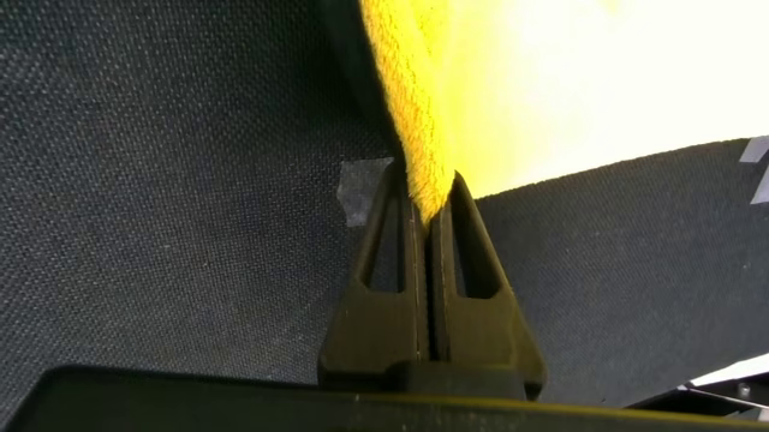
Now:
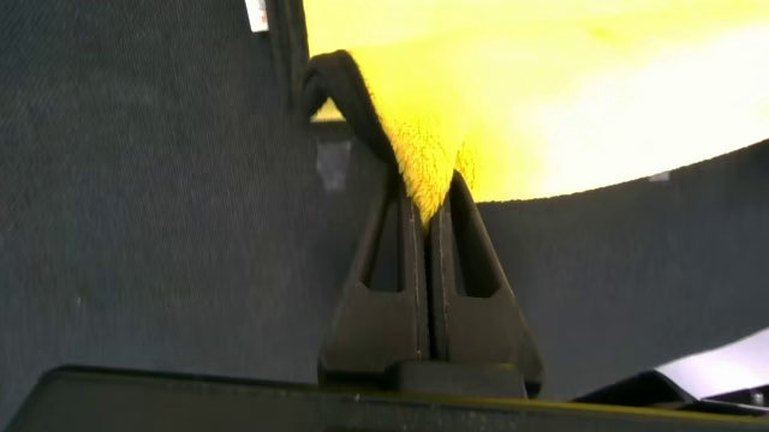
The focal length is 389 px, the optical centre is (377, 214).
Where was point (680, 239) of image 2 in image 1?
[754, 265]
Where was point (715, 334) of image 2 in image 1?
[745, 353]
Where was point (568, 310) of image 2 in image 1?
[616, 345]
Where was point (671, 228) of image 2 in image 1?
[749, 254]
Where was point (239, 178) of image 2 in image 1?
[209, 212]
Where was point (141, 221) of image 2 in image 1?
[38, 282]
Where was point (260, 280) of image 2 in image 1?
[243, 348]
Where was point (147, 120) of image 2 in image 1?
[22, 115]
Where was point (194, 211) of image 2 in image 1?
[133, 264]
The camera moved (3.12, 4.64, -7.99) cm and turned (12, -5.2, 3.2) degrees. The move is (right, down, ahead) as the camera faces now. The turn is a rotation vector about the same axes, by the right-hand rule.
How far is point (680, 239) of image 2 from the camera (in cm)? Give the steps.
Same point in image 1: (754, 265)
Lens distortion: small
Without the rotation = (754, 265) rotated by (-12, 5.2, -3.2) degrees = (856, 336)
Parallax in x = 856 - 680 = 176 px
Pixels from centre = 856 - 377 = 479 px
Depth = (focal length × move right - pixels from centre × move ahead) / parallax = (389 × 3.12 - 479 × (-7.99)) / 176 = (1213.68 - (-3827.21)) / 176 = 5040.89 / 176 = 28.6 cm
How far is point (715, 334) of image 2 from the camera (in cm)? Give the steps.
Same point in image 1: (745, 353)
Lens distortion: small
Without the rotation = (745, 353) rotated by (-12, 5.2, -3.2) degrees = (877, 448)
Parallax in x = 877 - 715 = 162 px
Pixels from centre = 877 - 377 = 500 px
Depth = (focal length × move right - pixels from centre × move ahead) / parallax = (389 × 3.12 - 500 × (-7.99)) / 162 = (1213.68 - (-3995)) / 162 = 5208.68 / 162 = 32.2 cm
